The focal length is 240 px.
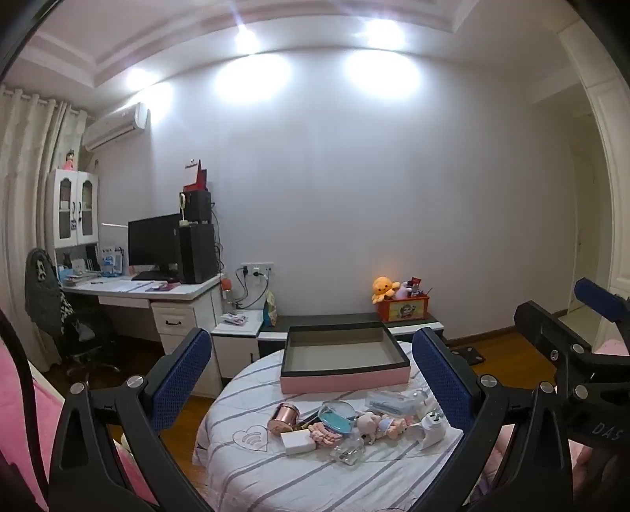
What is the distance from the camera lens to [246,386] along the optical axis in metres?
0.466

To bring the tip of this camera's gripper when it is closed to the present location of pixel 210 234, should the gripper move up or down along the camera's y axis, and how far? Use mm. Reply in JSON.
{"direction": "up", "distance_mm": 201}

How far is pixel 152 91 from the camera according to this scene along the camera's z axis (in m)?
1.487

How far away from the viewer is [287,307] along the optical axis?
66.18 inches

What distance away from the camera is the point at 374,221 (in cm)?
158.6

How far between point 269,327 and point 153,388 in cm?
149.4

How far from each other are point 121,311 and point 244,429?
2.246 meters

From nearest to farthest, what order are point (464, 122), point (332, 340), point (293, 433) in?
point (293, 433), point (332, 340), point (464, 122)

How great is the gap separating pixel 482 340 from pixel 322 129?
218.6cm

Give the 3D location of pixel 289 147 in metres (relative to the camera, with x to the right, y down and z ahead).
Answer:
(-0.131, -0.767, 1.538)

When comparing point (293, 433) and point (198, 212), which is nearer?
point (293, 433)

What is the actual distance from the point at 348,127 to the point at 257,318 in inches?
56.91

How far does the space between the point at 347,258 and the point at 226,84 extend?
1.664 meters

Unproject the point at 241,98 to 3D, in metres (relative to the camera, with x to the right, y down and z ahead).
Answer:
(-0.516, -1.219, 1.496)

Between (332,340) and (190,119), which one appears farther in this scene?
(190,119)

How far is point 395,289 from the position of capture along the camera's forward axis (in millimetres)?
1473

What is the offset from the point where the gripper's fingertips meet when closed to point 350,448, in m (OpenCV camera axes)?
(0.063, 0.253, 0.153)

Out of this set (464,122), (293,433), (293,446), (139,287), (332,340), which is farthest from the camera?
(464,122)

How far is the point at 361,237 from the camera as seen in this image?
1602mm

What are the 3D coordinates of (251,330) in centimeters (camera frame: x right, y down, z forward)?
(-34.3, 42.0, 137.2)

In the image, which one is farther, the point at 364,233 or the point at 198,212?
the point at 364,233

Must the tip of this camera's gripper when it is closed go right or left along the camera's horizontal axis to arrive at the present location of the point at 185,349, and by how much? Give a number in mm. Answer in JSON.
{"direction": "left", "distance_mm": 54}

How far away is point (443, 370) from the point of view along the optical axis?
3.16 inches

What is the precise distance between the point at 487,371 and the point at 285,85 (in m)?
2.568

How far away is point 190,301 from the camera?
1.168m

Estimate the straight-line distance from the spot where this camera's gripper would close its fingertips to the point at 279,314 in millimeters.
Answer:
1610

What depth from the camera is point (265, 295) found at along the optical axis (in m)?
1.654
